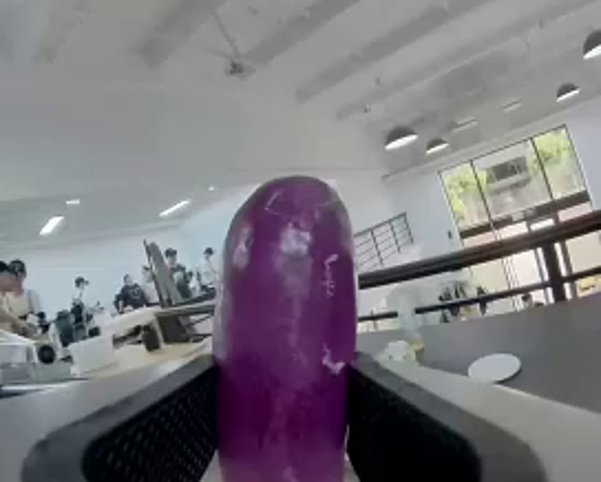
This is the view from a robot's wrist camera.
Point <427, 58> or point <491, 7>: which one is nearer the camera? Point <491, 7>.
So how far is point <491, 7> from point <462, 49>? 1.10 metres.
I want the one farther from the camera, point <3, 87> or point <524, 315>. Point <3, 87>.
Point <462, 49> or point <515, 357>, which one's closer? Point <515, 357>.
